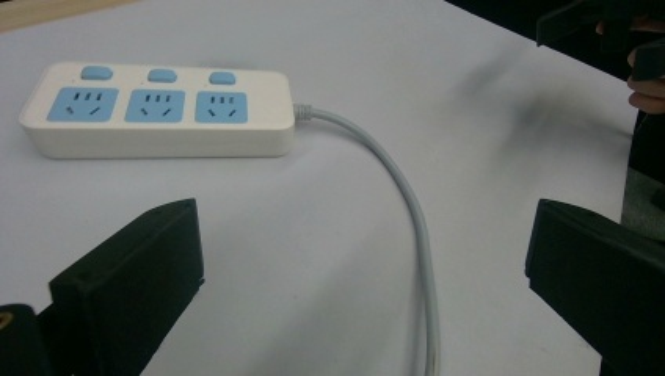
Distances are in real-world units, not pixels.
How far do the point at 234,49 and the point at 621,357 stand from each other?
0.359 meters

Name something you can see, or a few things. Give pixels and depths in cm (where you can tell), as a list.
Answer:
- cord [417, 212]
- strip [157, 110]: 22.6 cm

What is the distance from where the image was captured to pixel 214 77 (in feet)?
0.843

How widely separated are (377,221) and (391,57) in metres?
0.227

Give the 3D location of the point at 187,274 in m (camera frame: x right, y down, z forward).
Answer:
(-0.035, 0.021, 0.082)

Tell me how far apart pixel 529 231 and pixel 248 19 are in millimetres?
352

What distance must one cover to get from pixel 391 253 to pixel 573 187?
196 mm

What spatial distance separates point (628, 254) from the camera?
0.208ft

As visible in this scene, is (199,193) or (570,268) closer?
(570,268)

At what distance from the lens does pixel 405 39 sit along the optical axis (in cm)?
41.5

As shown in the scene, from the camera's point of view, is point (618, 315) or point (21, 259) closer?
point (618, 315)

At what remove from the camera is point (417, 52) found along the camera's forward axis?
402 millimetres

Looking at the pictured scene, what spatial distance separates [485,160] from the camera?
0.994ft

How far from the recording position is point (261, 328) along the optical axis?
7.22 inches

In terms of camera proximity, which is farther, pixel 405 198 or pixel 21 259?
pixel 405 198

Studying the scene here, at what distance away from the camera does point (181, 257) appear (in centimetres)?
7.9

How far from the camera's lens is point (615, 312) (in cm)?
6.6

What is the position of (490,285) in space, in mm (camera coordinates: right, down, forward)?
(104, 65, 224)
